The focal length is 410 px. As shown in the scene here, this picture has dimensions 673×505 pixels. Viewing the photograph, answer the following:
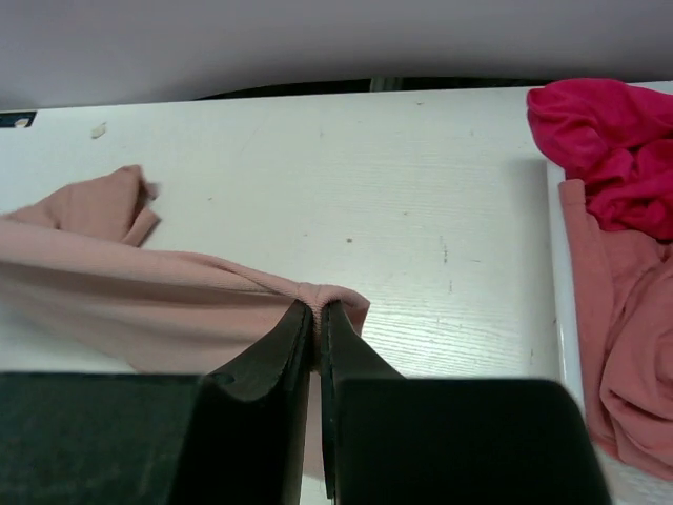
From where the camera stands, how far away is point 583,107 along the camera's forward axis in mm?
347

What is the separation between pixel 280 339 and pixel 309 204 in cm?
43.1

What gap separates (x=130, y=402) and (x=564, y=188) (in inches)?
14.43

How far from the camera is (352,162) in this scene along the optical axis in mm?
528

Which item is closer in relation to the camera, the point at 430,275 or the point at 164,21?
the point at 430,275

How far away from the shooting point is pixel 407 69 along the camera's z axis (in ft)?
1.82

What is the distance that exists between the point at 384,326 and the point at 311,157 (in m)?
0.24

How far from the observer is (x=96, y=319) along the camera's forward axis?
0.700 ft

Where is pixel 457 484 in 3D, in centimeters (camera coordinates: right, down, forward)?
(0.9, 1.6, 2.9)

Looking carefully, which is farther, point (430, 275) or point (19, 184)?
point (19, 184)

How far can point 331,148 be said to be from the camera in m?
0.54

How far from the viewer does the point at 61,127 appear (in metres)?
0.69

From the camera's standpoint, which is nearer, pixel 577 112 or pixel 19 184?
pixel 577 112

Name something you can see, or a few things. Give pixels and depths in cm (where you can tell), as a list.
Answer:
- white mesh basket (557, 295)
- crumpled bright magenta-red t-shirt (620, 137): 36.6 cm

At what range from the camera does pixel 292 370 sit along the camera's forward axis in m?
0.08

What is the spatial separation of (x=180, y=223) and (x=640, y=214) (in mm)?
523

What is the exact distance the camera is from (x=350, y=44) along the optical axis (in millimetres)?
530

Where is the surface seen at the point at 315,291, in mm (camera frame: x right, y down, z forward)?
(-7, 12, 148)
